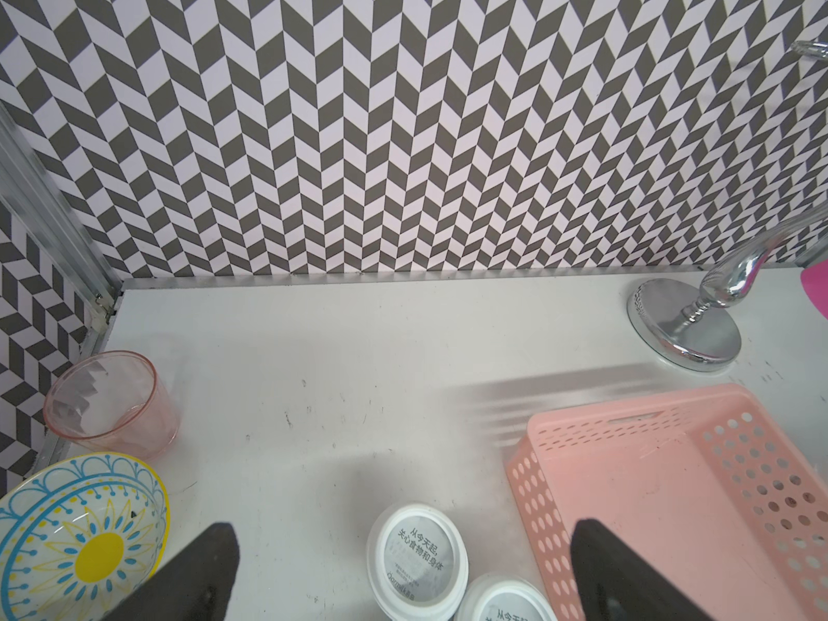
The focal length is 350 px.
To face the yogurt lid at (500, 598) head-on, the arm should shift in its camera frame down.
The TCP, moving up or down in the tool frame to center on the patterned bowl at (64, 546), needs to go 172mm down.
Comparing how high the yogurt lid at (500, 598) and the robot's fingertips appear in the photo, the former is lower.
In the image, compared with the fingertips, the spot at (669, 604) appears lower.
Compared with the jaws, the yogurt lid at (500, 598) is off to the right.
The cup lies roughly 327mm from the fingertips.
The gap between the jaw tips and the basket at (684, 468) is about 450mm.
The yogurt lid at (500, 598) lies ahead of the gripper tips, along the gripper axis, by 68mm.
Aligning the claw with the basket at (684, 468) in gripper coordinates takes 334mm right and 214mm down.
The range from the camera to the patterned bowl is 265mm.
